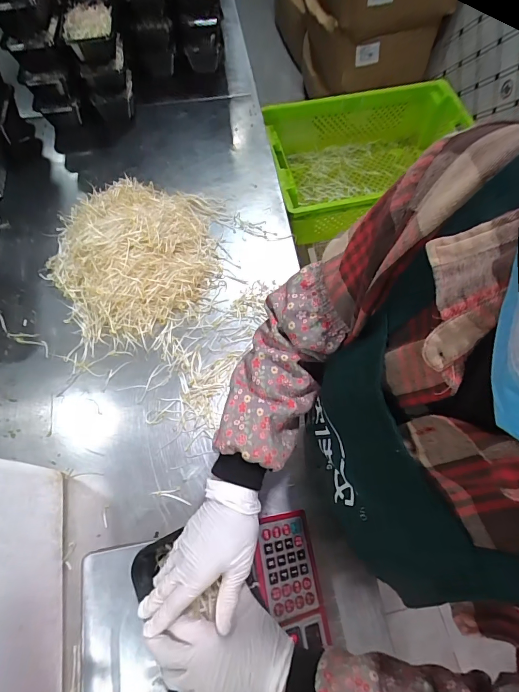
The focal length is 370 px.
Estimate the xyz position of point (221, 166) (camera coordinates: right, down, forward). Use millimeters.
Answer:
(-98, -457, 943)

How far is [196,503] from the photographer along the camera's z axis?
60.8 cm

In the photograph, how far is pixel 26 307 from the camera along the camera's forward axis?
0.769m

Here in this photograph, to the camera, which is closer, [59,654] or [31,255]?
[59,654]

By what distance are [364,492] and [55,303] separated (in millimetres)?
696

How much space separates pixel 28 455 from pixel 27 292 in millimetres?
347

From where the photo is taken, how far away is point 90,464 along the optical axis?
63.6 centimetres

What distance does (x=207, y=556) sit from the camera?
1.219 feet

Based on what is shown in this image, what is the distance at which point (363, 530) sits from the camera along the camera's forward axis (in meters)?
0.374

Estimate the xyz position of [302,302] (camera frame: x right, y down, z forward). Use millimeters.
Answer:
(46, -47, 397)

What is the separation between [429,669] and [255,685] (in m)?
0.164

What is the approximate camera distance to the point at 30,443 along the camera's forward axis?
2.121 feet

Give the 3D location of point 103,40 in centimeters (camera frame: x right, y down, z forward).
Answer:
(-34.0, -66.7, 81.0)

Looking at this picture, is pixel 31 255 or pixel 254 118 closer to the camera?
pixel 31 255

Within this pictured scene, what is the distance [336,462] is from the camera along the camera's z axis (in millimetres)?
402

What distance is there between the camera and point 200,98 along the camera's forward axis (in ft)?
3.364

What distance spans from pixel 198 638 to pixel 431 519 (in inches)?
10.14

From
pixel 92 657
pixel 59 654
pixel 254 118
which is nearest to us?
pixel 92 657

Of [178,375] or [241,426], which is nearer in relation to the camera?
[241,426]

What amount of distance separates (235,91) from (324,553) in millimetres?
1196

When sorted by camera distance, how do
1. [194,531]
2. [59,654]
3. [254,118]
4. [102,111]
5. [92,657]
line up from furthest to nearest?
[254,118] > [102,111] > [59,654] > [92,657] > [194,531]

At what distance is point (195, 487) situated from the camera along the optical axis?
0.618m

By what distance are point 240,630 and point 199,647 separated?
1.64 inches
